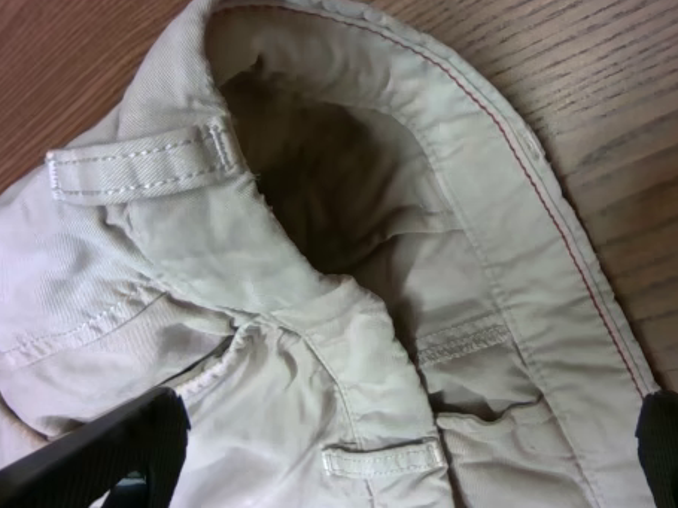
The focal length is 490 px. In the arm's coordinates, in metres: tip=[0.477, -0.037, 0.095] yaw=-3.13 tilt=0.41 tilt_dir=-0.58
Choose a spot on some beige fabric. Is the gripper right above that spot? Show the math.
Beige fabric: at (334, 219)
Going straight down, the gripper lands at: (496, 286)
Error right in the image ≈ -0.066 m
Error up in the image ≈ 0.021 m
Image right, in the arm's axes = (cos(yaw), sin(yaw)) = (cos(-3.13), sin(-3.13)) = (-1.000, -0.012)
Image up, in the arm's axes = (-sin(yaw), cos(yaw)) = (0.012, -1.000)
Move = error right × image right + error up × image up = -0.066 × (-1.000, -0.012) + 0.021 × (0.012, -1.000) = (0.066, -0.020) m
Goal = tip + move = (0.477, -0.037) + (0.066, -0.020) = (0.543, -0.057) m
Distance to move = √(0.066² + (-0.020)²) = 0.069 m
Lined up (within 0.02 m)? 0.069 ≥ 0.02, so no
